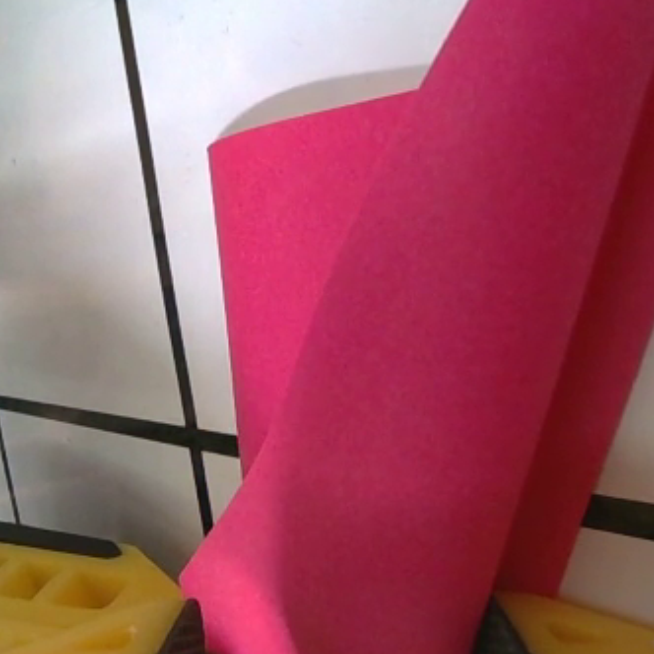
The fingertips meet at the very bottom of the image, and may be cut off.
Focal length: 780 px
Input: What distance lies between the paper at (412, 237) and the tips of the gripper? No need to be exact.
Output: About 2 inches straight-line.
